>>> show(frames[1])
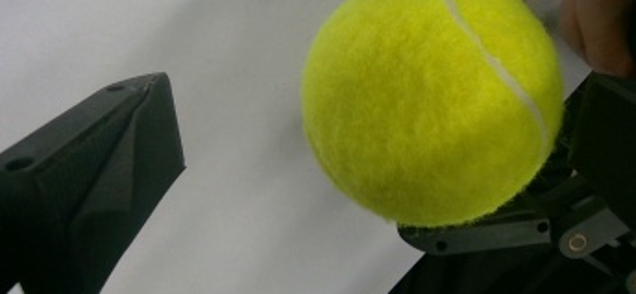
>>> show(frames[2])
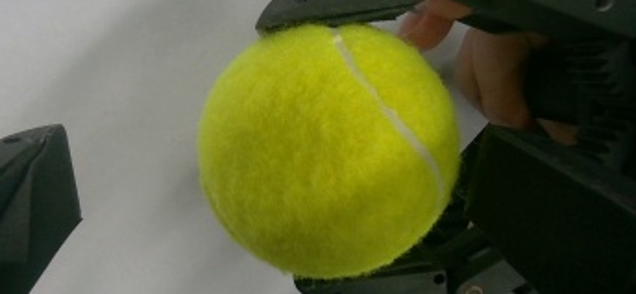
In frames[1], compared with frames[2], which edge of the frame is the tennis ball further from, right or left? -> left
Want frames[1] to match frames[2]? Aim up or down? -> up
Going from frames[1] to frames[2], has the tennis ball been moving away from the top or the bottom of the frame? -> the top
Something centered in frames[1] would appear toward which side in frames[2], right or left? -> left
